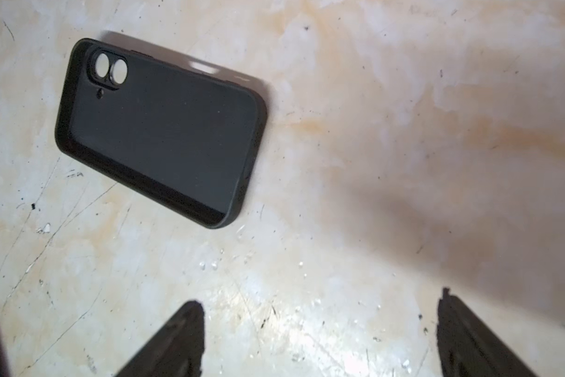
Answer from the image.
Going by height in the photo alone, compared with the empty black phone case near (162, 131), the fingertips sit lower.
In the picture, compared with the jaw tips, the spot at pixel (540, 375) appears lower.
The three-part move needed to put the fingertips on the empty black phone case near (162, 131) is 95 mm to the left, 9 mm up and 116 mm forward.
